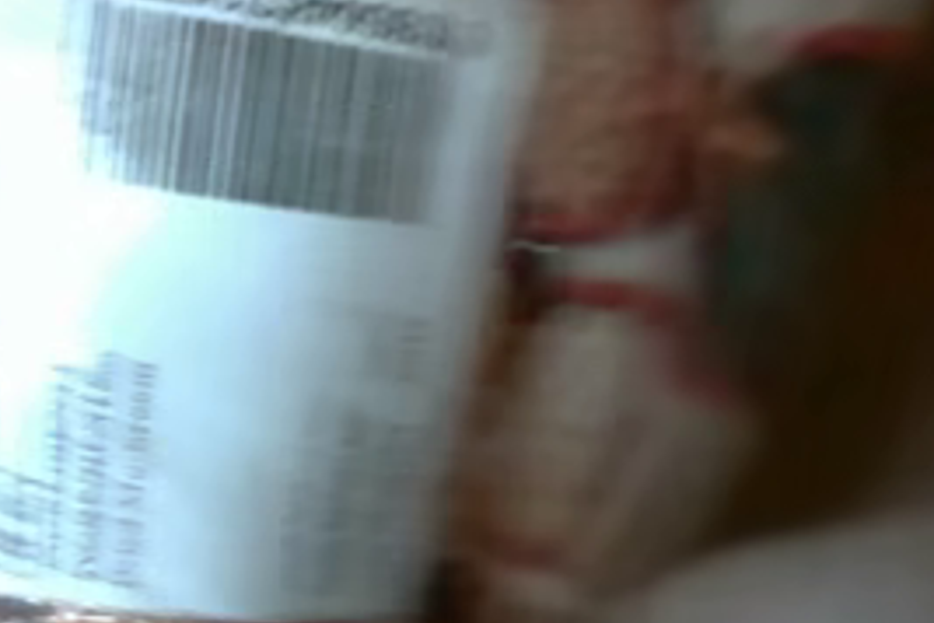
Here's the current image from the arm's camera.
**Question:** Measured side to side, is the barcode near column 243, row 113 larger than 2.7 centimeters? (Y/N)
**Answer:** N

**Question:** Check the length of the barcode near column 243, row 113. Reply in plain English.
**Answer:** Maybe 2.6 centimeters.

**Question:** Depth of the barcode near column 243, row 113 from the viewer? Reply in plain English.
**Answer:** Around 8.3 centimeters.

